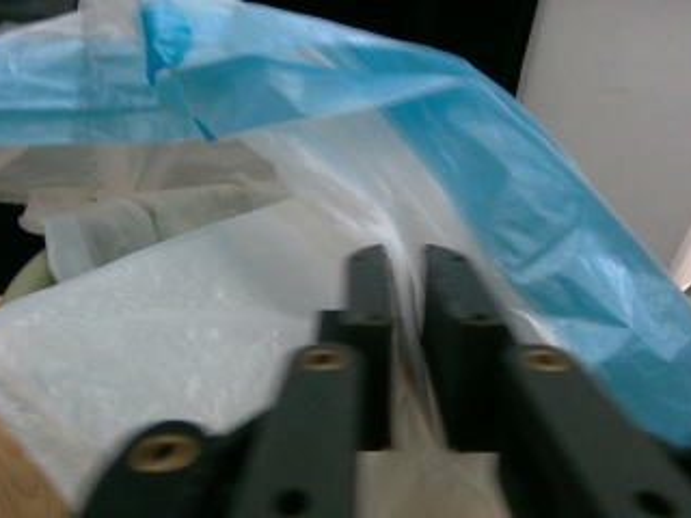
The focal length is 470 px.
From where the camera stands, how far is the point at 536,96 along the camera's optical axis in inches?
68.52

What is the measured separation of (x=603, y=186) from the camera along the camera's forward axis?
1643 mm

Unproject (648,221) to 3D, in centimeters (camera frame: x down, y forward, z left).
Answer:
(-13.0, 156.1, -104.0)

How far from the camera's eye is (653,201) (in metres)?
1.536

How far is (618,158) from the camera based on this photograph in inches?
62.43

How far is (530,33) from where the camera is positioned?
168.0 cm

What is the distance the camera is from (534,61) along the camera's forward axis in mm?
1714

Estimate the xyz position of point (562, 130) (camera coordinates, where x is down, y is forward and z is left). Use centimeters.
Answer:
(-47.6, 170.1, -80.4)

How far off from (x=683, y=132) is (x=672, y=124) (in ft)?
0.139

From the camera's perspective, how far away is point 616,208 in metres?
1.627

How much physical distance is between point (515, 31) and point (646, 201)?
73.8 centimetres

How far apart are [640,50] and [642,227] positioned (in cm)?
58.0

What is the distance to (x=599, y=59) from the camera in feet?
5.095

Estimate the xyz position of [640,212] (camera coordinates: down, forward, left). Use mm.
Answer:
(-161, 1574, -1018)

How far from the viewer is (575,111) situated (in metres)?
1.651
